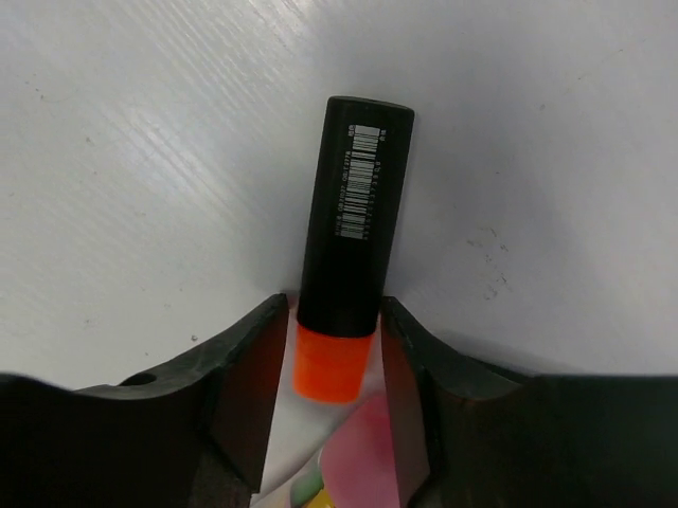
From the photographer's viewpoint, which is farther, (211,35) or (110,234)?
(110,234)

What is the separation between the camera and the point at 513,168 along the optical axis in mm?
125

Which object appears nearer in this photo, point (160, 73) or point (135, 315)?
point (160, 73)

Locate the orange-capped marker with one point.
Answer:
(356,211)

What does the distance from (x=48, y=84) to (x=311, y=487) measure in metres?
0.17

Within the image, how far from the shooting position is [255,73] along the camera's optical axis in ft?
0.38

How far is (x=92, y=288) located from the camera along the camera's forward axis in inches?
5.89

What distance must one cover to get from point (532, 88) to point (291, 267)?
9.1cm

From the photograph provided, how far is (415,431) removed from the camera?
0.209ft

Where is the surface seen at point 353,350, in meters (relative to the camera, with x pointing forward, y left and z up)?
(0.139, -0.002, -0.033)

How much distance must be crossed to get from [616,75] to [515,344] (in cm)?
9.5

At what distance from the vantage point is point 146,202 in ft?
0.44

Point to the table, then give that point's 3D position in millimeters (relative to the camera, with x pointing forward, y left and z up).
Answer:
[127, 159], at (127, 68, 28)

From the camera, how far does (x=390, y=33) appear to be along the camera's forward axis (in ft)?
0.36

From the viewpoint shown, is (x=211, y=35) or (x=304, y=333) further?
(x=304, y=333)

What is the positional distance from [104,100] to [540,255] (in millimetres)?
143

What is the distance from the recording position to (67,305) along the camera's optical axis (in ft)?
0.50

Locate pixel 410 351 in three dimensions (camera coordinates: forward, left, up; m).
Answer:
(0.092, -0.014, -0.022)

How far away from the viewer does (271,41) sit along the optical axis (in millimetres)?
110
